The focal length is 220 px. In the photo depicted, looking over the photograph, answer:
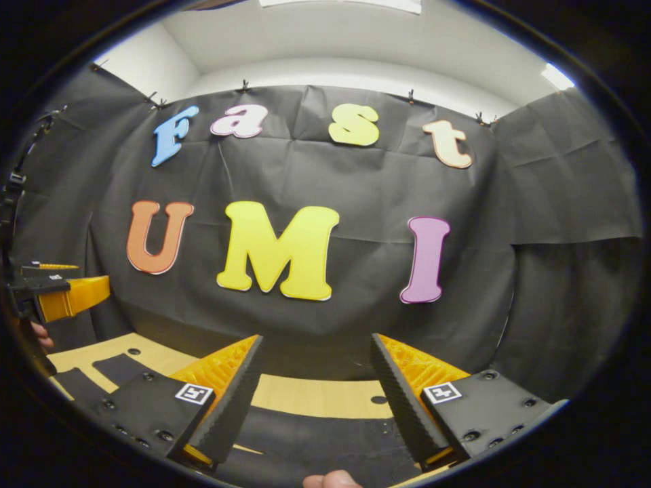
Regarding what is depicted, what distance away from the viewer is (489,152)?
2.433 ft

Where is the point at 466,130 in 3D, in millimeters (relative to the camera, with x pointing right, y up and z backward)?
(706, 643, -778)

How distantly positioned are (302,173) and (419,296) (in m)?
0.604

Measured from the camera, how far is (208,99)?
2.525 feet

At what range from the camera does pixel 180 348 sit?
57.5 cm

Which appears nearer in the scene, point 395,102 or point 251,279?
point 251,279

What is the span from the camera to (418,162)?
745mm

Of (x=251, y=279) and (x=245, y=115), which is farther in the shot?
(x=245, y=115)

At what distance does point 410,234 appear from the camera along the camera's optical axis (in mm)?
675

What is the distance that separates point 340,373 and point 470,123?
4.622 ft

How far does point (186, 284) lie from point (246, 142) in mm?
619

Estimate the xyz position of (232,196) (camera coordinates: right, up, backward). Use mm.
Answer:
(-312, 183, -681)

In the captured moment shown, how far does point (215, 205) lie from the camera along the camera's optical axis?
66.8 centimetres

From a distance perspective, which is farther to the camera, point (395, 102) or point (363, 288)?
point (395, 102)

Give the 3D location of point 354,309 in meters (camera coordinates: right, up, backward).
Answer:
(0.087, -0.221, -0.624)

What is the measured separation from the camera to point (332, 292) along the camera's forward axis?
2.090 ft

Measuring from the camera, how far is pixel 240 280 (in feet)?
2.054

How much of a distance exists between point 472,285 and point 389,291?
33.8cm

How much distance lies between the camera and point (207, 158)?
0.703 metres

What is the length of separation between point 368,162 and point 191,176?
2.192ft

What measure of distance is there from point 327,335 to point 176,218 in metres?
0.675
